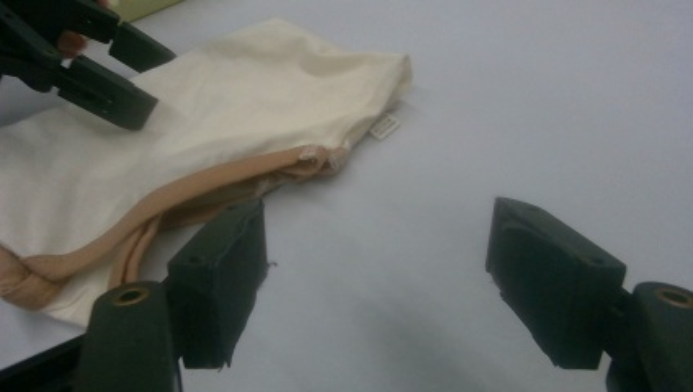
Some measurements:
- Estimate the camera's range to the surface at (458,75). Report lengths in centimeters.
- around 23.9 centimeters
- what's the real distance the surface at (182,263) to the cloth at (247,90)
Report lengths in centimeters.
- around 17.7 centimeters
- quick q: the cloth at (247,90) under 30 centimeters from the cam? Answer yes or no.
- yes
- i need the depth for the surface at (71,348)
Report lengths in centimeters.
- around 5.9 centimeters
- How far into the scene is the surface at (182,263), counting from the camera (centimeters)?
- around 6.5 centimeters
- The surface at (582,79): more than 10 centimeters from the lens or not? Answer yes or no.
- yes
